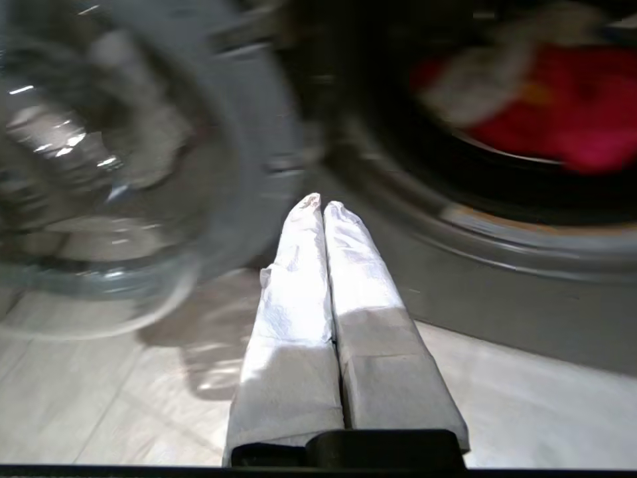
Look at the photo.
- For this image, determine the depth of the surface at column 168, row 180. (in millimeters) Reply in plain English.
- Along the camera's viewing axis, the surface at column 168, row 180 is 471 mm out.
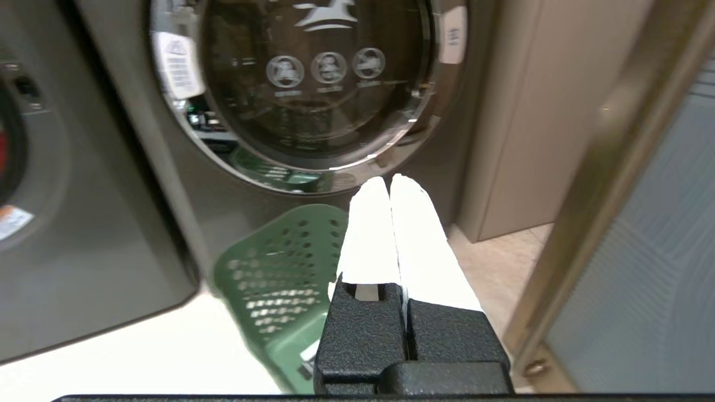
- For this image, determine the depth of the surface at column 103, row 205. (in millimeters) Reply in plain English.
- Along the camera's viewing axis, the surface at column 103, row 205 is 662 mm out.
